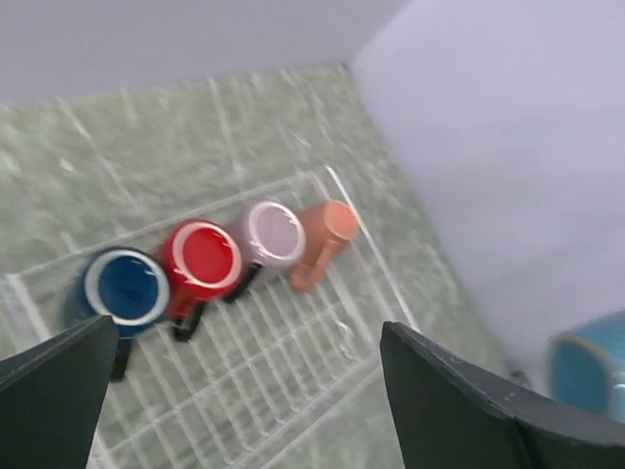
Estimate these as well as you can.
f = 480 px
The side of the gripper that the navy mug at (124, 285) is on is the left.
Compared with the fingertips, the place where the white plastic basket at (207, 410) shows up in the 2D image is lower.
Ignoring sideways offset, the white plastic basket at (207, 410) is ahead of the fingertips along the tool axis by 6 in.
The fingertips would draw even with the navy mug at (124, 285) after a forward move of 7 in.
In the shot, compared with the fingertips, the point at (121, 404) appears lower.
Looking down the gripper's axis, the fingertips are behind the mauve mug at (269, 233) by 11 in.
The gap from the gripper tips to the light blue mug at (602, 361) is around 7 in.
